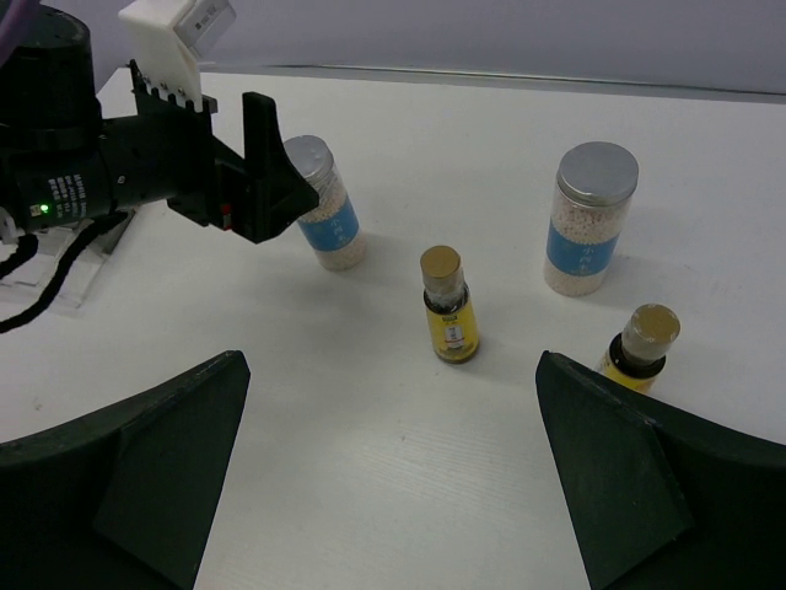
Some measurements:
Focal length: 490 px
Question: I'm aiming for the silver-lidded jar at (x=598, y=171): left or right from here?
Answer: right

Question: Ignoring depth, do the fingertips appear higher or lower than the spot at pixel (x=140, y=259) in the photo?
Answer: Lower

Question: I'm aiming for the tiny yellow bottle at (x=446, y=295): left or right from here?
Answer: right

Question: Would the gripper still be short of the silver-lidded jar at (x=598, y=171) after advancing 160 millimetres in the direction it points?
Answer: Yep

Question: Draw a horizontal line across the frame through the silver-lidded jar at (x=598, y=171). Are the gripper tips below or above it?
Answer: Below

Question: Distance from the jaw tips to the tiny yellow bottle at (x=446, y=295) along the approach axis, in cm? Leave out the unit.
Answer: 15.2

